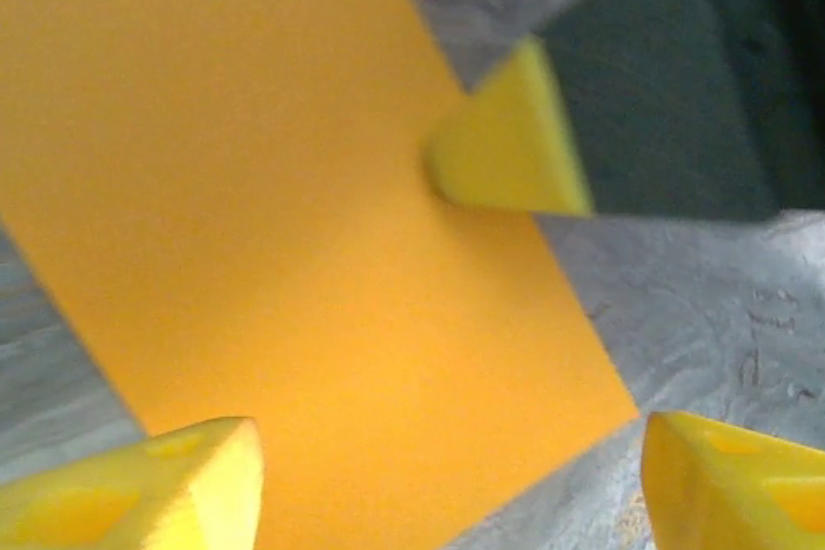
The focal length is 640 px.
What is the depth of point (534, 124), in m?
0.12
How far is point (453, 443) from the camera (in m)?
0.14
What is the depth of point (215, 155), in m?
0.14
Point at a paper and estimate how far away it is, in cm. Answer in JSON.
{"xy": [181, 72], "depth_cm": 13.6}
